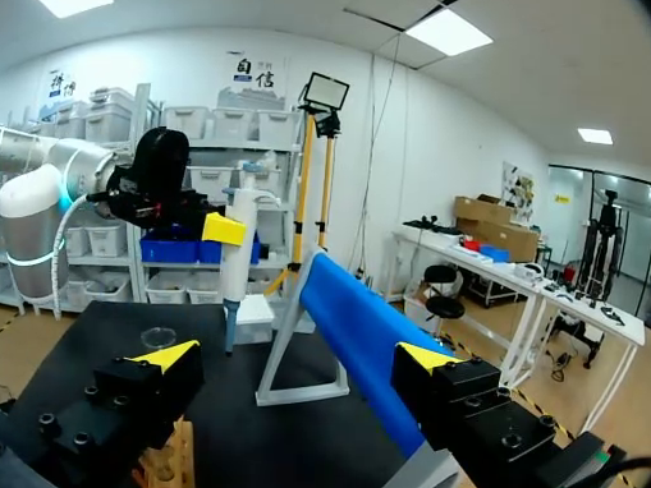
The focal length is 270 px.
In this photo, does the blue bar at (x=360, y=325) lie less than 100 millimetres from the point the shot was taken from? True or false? False
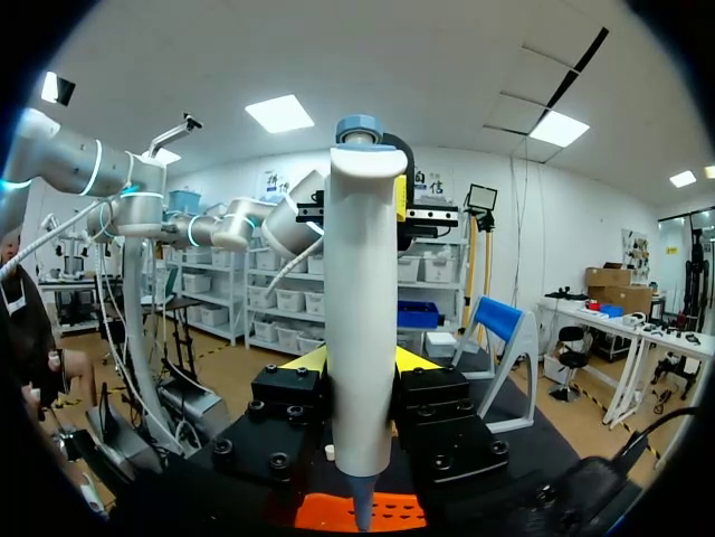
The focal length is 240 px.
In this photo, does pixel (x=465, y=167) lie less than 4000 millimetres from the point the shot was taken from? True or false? True
